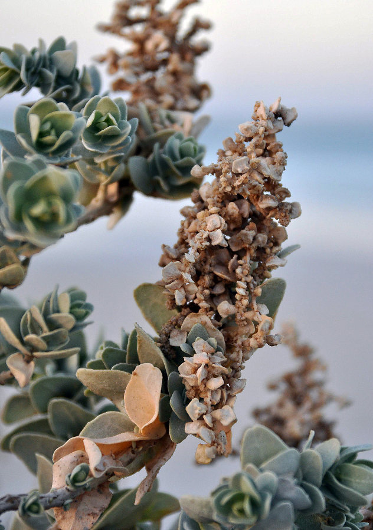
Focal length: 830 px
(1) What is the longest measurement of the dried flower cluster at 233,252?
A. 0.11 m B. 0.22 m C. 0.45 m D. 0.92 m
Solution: A
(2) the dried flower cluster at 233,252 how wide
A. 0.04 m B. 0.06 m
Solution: A
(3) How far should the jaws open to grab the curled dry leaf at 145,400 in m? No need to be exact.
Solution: 0.01 m
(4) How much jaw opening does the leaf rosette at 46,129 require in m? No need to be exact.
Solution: 0.02 m
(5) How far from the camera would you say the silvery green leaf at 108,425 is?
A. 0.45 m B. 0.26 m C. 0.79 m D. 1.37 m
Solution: B
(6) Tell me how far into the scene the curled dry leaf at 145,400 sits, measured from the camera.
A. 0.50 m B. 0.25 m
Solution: B
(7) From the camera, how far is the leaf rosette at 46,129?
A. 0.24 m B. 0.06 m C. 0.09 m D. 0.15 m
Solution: A
